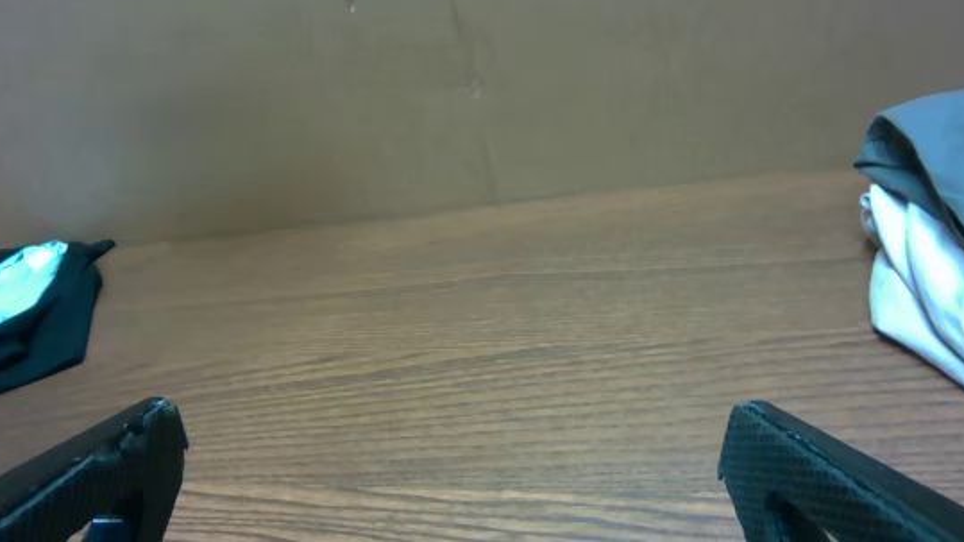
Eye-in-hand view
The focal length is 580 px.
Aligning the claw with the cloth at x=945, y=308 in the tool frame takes 26.2 cm right and 10.1 cm down.
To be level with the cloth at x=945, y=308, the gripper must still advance 19.0 cm.
